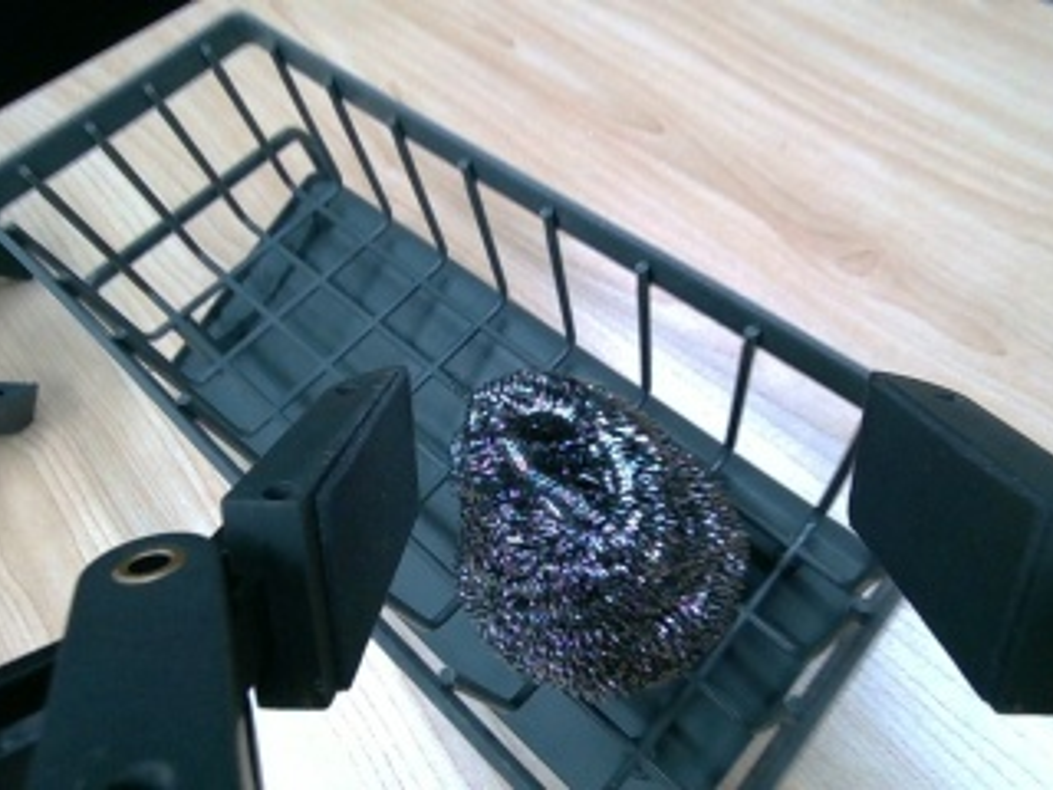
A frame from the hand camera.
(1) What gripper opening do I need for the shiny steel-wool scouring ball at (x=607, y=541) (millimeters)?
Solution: 61 millimeters
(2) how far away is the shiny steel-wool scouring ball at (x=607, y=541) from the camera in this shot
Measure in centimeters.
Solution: 12.2 centimeters
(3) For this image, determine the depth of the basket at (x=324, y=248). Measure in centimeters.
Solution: 24.7 centimeters
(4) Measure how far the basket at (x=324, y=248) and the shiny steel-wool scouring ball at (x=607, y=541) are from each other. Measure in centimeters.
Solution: 17.3 centimeters
